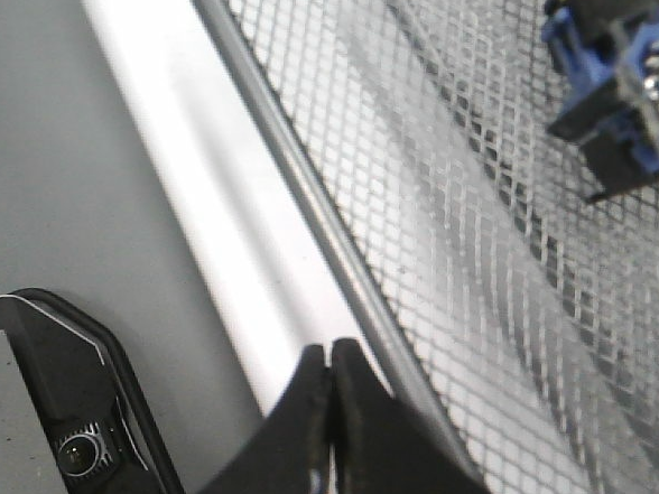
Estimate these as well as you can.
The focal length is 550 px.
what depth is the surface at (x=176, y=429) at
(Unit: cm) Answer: About 90.1 cm
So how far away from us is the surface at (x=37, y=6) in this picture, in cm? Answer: About 103.2 cm
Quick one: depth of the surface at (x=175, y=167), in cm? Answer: About 20.9 cm
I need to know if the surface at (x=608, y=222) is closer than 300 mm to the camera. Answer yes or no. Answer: Yes
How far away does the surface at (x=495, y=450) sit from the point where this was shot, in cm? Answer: About 19.5 cm
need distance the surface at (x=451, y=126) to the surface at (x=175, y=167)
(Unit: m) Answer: About 0.108 m
